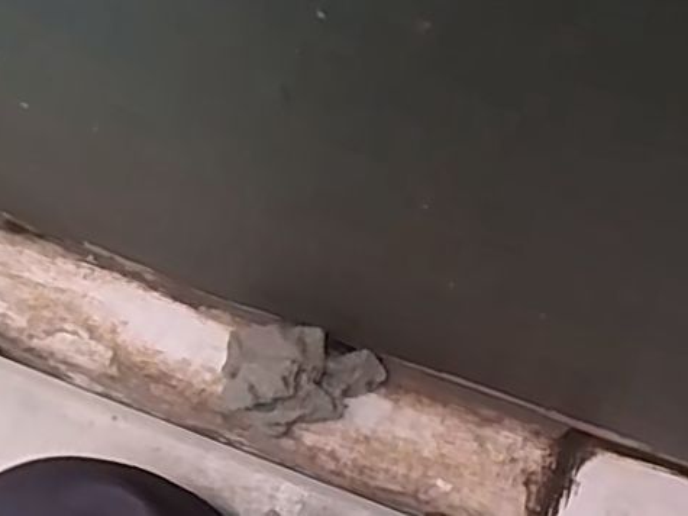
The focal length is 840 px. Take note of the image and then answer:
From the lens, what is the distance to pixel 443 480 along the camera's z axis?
1.482 ft

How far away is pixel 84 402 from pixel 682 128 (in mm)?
356

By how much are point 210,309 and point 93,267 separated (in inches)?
2.84

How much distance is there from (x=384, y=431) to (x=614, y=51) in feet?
0.813

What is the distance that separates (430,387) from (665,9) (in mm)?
246

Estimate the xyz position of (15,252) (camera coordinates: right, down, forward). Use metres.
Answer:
(-0.188, -0.003, 0.482)

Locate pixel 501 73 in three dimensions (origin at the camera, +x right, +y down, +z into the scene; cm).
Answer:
(9.1, -10.6, 48.7)

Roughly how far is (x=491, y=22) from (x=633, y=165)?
0.115 meters

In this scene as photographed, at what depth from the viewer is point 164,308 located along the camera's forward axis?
47.5 cm

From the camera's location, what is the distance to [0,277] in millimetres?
478

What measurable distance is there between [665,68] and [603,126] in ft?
0.149

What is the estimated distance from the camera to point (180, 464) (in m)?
0.430

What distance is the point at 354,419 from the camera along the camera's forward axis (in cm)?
46.1

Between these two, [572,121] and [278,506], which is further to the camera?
[572,121]

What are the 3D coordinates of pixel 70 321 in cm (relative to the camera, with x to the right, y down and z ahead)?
(-15.3, 3.5, 47.0)

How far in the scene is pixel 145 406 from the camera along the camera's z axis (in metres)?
0.459

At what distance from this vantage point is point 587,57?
18.87 inches

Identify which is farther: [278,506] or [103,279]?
[103,279]

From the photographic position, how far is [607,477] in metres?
0.454

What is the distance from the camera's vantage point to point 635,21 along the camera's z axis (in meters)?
0.474
